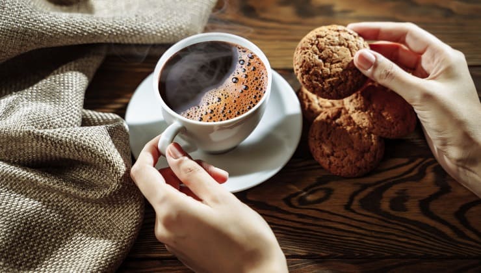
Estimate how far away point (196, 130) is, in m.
0.522
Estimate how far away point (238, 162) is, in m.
0.562
